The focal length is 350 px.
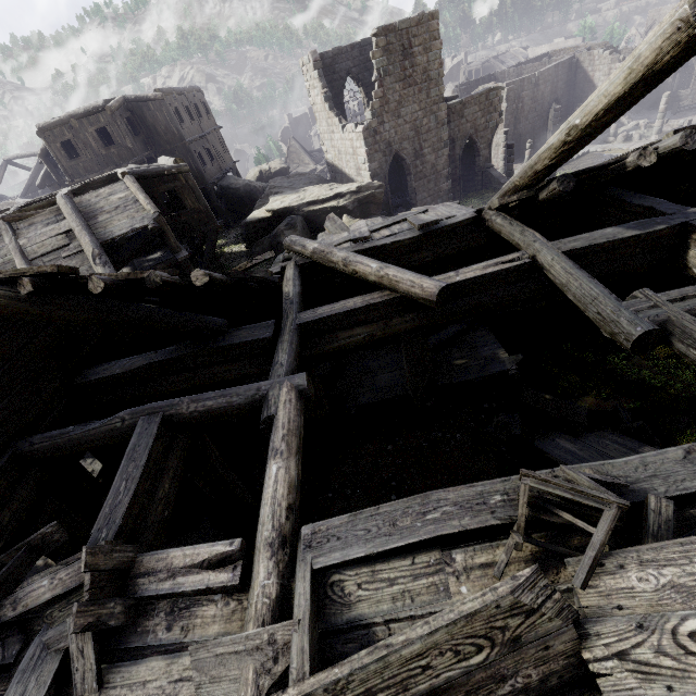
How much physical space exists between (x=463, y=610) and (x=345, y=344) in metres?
4.81

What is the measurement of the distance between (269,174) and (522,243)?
34246 millimetres

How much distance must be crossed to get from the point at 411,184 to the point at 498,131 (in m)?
18.4

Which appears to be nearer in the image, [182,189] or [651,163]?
[651,163]

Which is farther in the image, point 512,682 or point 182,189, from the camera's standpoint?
point 182,189

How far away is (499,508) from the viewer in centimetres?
294

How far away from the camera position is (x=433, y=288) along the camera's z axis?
17.9ft

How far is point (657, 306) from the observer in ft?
14.1

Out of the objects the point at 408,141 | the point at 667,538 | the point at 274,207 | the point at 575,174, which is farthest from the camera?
the point at 408,141

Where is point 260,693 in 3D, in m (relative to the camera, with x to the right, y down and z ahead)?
(-0.60, 2.38, 2.40)

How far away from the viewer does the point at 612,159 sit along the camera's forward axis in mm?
5945

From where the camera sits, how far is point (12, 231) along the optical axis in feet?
41.1

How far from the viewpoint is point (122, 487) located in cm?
424

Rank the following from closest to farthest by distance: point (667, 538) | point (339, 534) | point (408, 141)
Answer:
point (667, 538)
point (339, 534)
point (408, 141)

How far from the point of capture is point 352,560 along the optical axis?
116 inches

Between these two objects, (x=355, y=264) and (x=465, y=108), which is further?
(x=465, y=108)

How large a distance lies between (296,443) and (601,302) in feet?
14.3

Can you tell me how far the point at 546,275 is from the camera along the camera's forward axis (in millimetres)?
5930

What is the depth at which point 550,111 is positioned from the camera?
121ft

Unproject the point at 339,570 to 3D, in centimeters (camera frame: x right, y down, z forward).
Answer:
(-7, 190, 297)

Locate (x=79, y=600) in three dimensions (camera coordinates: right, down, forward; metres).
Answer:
(-2.46, 2.32, 3.19)

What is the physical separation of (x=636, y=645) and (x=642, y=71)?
15.6 ft

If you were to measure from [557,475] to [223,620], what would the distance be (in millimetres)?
3139
